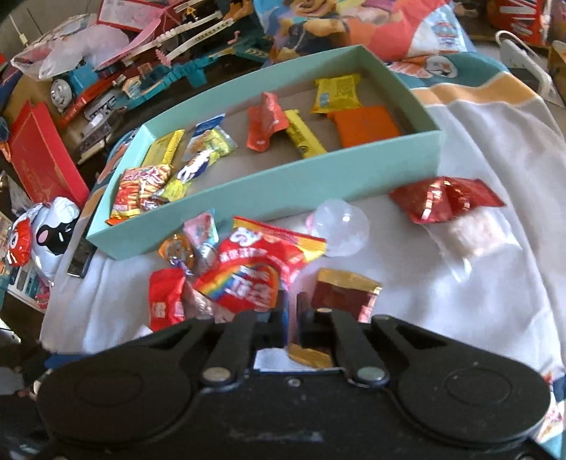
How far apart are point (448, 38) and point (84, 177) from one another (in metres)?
0.976

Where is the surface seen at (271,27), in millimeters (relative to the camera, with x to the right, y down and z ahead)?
(-38, -371, 361)

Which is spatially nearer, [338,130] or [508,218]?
[508,218]

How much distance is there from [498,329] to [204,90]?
61.6 centimetres

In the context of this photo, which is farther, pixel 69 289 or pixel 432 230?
pixel 69 289

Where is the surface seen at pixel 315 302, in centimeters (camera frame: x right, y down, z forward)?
(1.6, 4.8, 18.1)

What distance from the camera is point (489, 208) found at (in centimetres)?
15.9

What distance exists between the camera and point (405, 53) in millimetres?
317

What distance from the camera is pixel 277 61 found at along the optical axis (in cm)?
37.7

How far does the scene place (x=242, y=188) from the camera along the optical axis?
0.658ft

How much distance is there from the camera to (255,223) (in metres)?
0.214

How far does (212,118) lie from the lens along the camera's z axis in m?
0.375

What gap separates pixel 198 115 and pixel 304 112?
178mm

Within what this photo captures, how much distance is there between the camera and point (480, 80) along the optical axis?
0.850 ft

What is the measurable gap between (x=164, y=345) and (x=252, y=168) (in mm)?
240

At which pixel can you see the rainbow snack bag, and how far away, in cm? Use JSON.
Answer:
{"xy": [255, 272], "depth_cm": 19.3}

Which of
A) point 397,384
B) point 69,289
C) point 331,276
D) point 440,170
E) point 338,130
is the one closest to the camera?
point 397,384

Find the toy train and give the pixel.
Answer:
(64, 92)

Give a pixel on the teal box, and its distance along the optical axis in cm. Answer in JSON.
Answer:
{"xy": [269, 184], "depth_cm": 20.0}

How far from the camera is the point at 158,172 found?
0.287m
